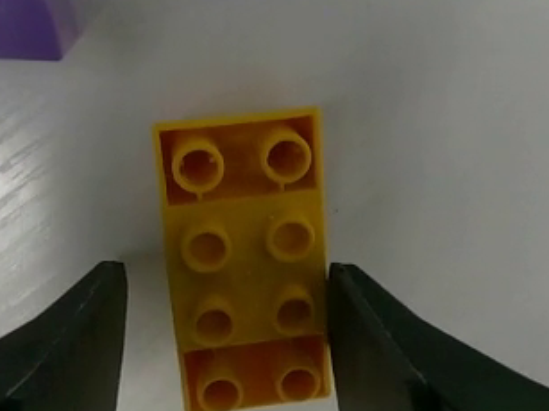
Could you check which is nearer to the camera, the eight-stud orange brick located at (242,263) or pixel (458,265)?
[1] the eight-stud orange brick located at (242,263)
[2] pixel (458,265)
1
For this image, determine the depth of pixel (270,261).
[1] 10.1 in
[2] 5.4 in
2
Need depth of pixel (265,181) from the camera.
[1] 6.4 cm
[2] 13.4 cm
2
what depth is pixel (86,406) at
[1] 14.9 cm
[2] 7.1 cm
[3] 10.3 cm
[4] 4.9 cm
3
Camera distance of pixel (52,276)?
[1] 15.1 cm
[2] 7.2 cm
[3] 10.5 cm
1
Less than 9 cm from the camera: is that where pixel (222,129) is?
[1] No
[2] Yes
1
